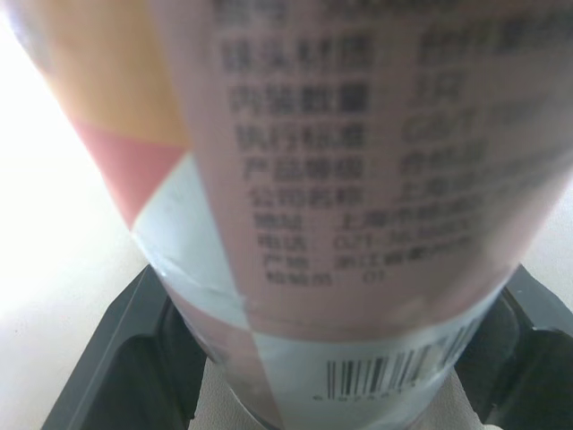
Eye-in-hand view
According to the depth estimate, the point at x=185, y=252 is 2.1in from the camera.
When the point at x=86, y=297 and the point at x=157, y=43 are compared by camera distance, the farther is the point at x=86, y=297.
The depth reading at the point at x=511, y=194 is 1.8in.
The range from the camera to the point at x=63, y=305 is 4.0in.
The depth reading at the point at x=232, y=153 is 1.6in.
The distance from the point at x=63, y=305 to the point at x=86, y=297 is 0.3in.
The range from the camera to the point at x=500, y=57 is 1.4in.
